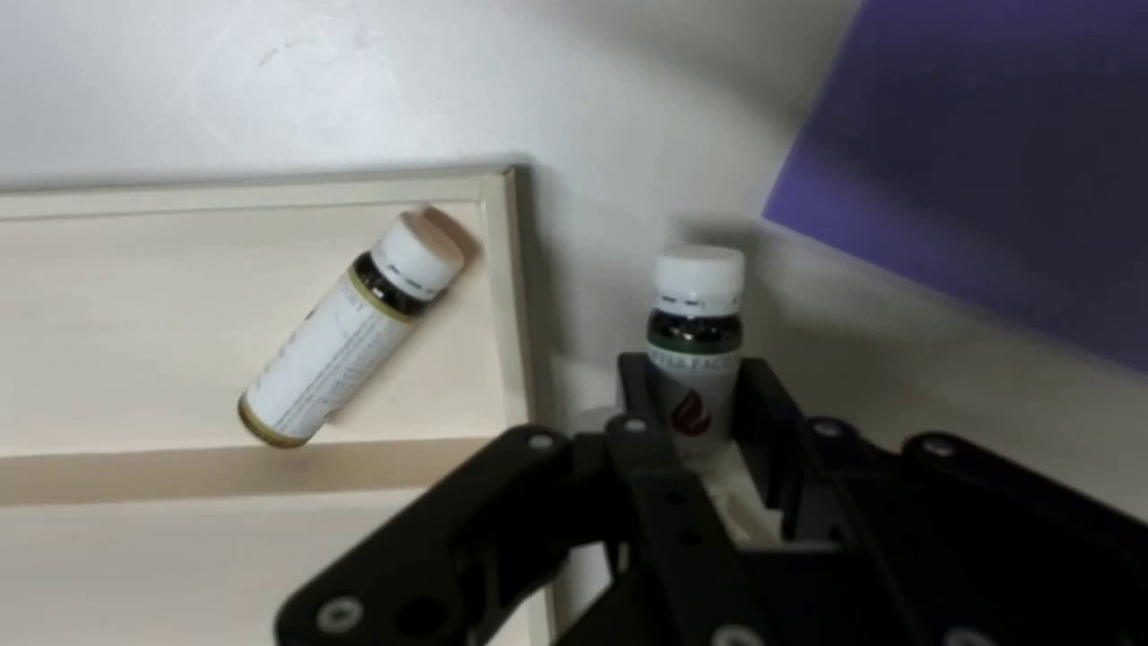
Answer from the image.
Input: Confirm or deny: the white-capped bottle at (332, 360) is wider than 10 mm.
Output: yep
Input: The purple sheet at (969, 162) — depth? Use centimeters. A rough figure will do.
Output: 18 cm
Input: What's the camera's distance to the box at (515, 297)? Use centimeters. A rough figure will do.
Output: 17 cm
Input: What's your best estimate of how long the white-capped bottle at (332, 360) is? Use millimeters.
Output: 83 mm
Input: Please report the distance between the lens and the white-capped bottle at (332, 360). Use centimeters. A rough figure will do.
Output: 18 cm
